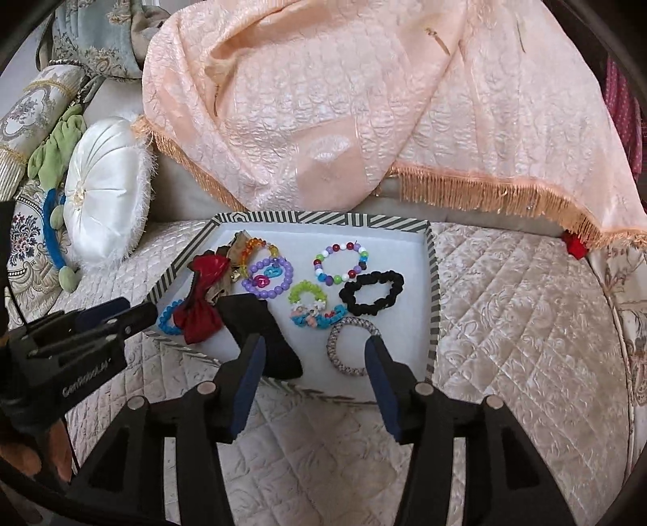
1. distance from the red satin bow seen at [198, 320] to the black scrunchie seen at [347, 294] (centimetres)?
around 16.4 centimetres
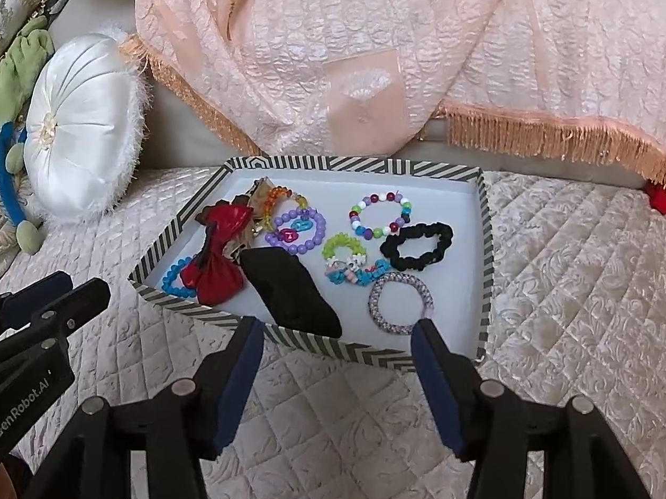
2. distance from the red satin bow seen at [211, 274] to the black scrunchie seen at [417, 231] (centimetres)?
around 20.1 centimetres
